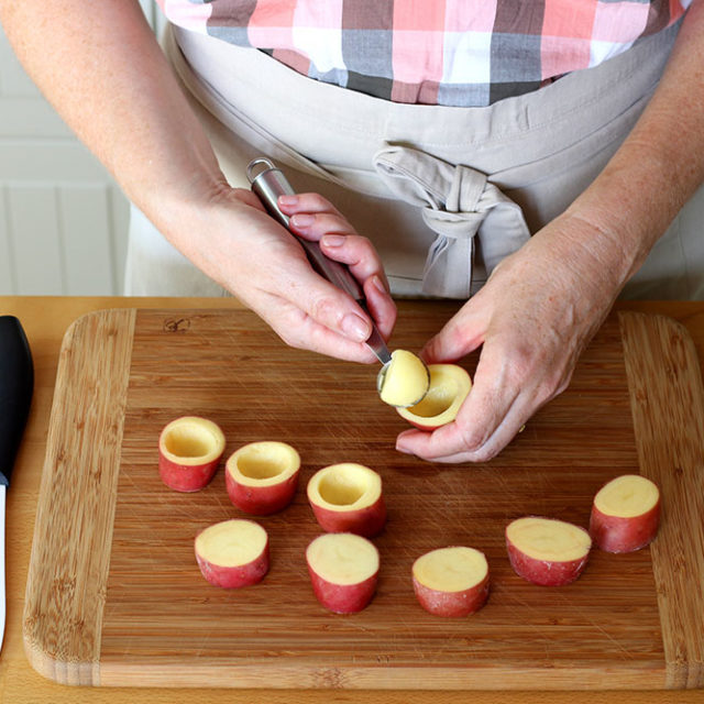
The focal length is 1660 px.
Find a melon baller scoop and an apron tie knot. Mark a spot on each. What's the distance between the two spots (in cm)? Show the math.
Melon baller scoop: pixel (319, 262), depth ~ 94.7 cm
Apron tie knot: pixel (453, 216), depth ~ 99.3 cm
Gap across the image ~ 8.5 cm
Depth gap = 99.3 - 94.7 = 4.6 cm
Straight-line distance = sqrt(gap across the image**2 + depth gap**2) = sqrt(8.5**2 + 4.6**2) = 9.7 cm
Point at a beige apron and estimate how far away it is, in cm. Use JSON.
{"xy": [420, 167], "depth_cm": 97.5}
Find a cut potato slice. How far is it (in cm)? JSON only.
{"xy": [547, 550], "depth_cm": 88.5}
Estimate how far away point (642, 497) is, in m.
0.907
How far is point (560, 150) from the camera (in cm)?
100.6
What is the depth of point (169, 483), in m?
0.930
